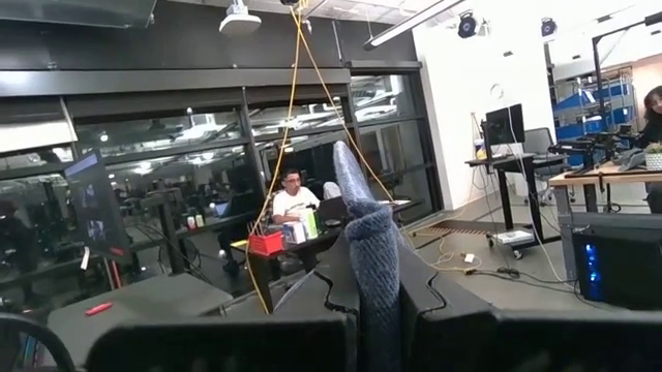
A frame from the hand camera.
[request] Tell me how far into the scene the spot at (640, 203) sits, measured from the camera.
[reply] 3.08 meters
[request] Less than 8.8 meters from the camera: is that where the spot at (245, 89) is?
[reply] yes
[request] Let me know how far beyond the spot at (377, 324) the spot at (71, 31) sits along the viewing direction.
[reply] 2.74 meters
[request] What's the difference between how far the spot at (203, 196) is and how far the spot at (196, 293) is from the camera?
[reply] 2.46 meters
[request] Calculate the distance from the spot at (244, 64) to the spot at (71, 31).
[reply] 1.51 meters
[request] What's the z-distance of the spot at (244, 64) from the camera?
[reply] 3.68 meters
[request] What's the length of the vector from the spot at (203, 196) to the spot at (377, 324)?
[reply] 3.80 meters
